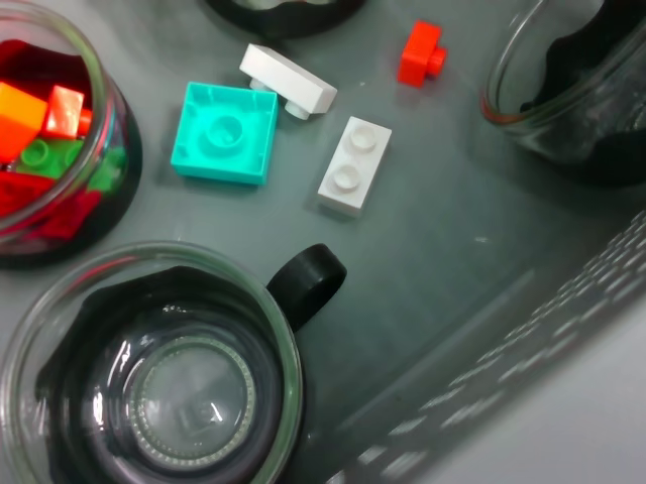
Which would survive longer if the image were gradually cropped from the right: the turquoise block at column 224, row 134 or the small red block at column 419, row 52? Answer: the turquoise block
If a detector's box slid from the turquoise block at column 224, row 134 onto the small red block at column 419, row 52 by mistake, did it slide right or left? Answer: right
If the picture were mirrored top-to-bottom, would the turquoise block at column 224, row 134 then sit nearer the top edge than the small red block at column 419, row 52? Answer: yes
